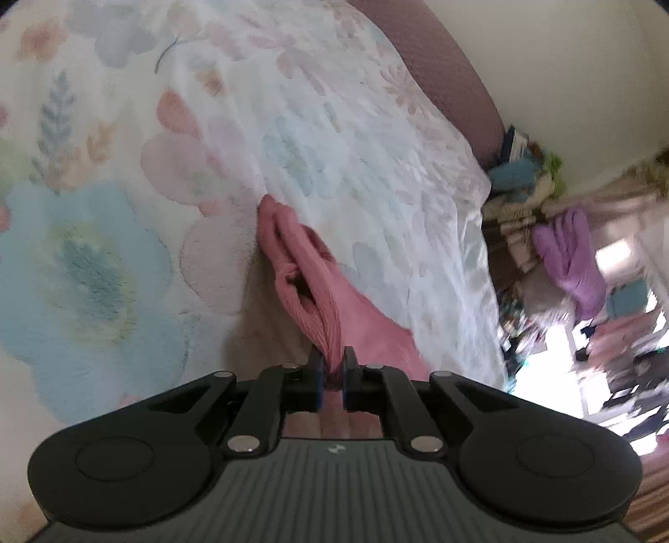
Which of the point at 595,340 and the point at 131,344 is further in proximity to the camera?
the point at 595,340

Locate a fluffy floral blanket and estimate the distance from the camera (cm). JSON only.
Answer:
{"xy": [92, 259], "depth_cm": 18.6}

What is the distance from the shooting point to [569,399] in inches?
84.61

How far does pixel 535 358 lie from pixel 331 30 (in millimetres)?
3234

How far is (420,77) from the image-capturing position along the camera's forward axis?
1563 mm

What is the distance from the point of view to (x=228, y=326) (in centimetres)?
27.2

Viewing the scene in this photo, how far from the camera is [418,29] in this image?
56.50 inches

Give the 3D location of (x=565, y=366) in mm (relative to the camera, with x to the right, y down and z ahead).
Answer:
(2267, 861, 2378)

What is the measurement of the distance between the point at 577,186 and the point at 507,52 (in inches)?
48.66

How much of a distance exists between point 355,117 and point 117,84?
0.676m

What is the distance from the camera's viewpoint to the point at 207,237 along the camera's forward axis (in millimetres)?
283

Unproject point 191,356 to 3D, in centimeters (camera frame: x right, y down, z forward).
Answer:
(-11.8, 6.4, 23.2)

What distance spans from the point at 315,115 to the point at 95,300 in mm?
585

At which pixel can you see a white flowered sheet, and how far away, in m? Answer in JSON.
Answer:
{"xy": [356, 138], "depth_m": 0.736}

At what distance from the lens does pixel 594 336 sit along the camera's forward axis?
5.314 feet

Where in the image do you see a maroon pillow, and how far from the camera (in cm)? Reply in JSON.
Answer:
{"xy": [439, 71], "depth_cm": 156.1}

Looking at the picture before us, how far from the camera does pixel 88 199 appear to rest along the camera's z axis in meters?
0.193

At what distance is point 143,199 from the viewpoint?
9.41 inches

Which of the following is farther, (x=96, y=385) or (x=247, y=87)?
(x=247, y=87)

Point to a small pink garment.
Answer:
[312, 284]

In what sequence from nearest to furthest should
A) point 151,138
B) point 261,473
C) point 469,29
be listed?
point 261,473 < point 151,138 < point 469,29
